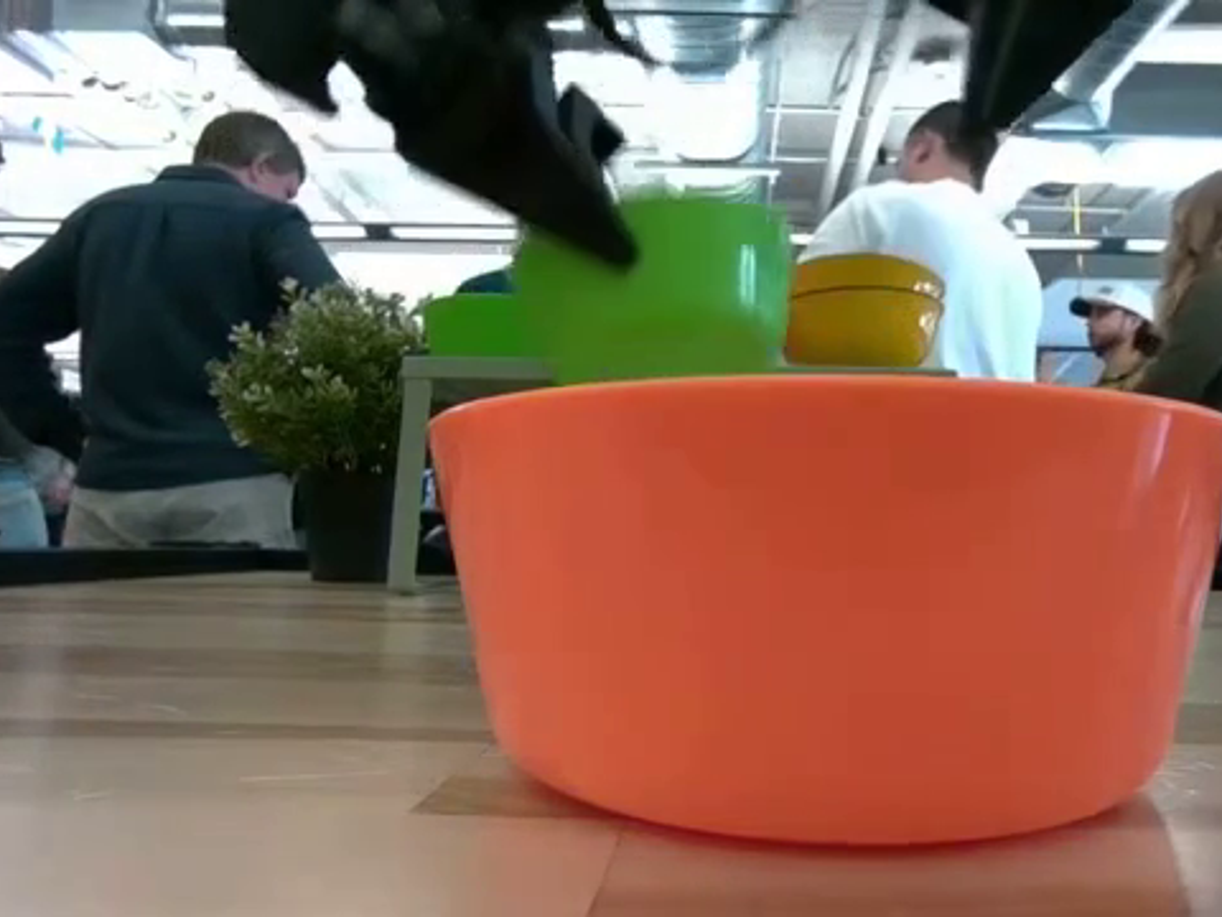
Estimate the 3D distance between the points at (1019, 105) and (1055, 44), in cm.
2.3
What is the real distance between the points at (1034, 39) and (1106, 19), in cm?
2.6
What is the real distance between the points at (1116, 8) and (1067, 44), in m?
0.019
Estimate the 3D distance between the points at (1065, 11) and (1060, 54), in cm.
1.4
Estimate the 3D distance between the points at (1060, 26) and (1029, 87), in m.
0.022
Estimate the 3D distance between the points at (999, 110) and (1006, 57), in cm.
1.9
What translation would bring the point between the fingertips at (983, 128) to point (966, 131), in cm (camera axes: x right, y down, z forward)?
-0.5, -0.3, 0.9
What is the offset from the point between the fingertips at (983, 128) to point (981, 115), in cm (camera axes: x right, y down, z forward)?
0.2, -0.9, 0.9
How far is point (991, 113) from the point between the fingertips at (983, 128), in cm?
1.5
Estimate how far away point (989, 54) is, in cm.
34.1
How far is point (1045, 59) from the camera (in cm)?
31.2
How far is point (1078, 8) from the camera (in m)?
0.307
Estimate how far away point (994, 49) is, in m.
0.341
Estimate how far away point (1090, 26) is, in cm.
30.7
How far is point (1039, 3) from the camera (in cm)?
30.3
